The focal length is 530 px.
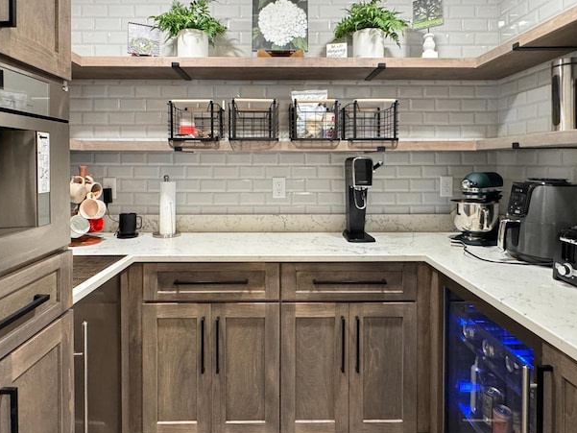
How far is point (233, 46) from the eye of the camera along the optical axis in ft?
9.56

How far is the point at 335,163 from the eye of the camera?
2953 mm

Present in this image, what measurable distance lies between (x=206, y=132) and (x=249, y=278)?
0.91 meters

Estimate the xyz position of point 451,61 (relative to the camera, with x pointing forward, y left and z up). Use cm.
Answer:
(262, -81, 77)

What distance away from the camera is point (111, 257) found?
7.26ft

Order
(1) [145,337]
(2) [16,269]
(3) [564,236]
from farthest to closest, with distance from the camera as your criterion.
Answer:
1. (1) [145,337]
2. (3) [564,236]
3. (2) [16,269]

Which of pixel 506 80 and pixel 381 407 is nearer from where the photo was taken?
pixel 381 407

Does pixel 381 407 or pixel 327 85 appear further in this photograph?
pixel 327 85

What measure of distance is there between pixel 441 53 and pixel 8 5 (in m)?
2.41

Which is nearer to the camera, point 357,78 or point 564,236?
point 564,236

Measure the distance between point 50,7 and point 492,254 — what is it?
6.03 feet

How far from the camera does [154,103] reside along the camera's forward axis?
9.56 ft

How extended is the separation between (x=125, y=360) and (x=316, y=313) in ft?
2.73

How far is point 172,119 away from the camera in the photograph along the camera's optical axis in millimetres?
2698

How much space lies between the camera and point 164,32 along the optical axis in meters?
2.87

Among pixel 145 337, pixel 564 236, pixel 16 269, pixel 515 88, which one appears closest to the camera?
pixel 16 269

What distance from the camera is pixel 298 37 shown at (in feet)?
8.73

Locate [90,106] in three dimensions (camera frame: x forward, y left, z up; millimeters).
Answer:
(2916, 1088, 608)

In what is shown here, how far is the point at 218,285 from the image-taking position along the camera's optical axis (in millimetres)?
2286

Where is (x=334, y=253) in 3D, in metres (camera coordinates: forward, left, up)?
(2.29, -0.20, -0.16)

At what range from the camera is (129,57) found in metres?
2.59

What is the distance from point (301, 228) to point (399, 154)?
2.27ft

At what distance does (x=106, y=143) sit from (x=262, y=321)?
121 centimetres
